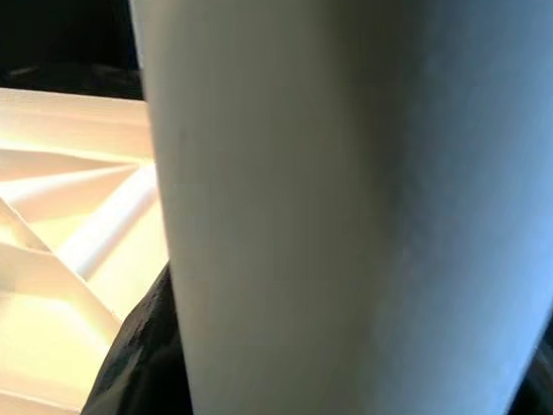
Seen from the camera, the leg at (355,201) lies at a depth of 4.7 cm.
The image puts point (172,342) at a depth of 6.3 cm.
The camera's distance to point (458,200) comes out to 4.7 cm.
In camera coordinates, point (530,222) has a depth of 4.9 cm.
